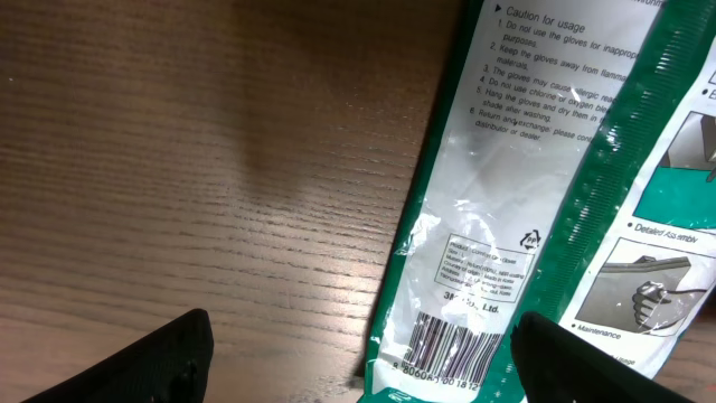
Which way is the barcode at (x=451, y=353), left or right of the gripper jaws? right
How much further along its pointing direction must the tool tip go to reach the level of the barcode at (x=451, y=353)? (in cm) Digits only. 3.8
